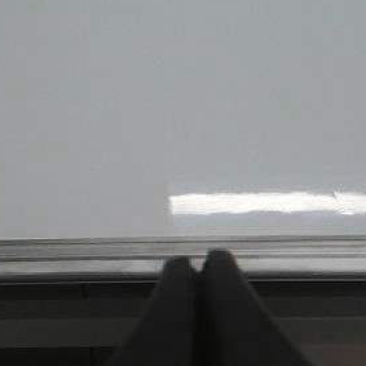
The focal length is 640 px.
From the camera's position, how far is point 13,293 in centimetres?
36.9

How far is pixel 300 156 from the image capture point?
317mm

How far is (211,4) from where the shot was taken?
319 millimetres

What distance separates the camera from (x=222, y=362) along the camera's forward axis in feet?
0.27

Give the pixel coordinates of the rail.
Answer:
[196, 253]

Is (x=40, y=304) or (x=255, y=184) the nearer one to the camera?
(x=255, y=184)

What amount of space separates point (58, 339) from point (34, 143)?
0.394 ft

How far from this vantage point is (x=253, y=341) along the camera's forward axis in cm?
8.5

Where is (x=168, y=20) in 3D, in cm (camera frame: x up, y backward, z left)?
(8.2, -32.2, 0.7)

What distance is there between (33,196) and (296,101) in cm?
14.1

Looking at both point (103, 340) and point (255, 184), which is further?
point (103, 340)

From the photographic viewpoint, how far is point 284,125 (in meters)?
0.32

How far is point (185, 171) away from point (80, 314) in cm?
11.1

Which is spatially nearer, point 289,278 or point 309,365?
point 309,365

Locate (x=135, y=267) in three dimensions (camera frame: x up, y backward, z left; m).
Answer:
(-0.041, -0.321, 0.023)

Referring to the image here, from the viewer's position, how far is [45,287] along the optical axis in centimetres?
33.1

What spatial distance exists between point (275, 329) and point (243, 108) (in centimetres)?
23.8

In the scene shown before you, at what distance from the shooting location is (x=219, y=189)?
1.058ft
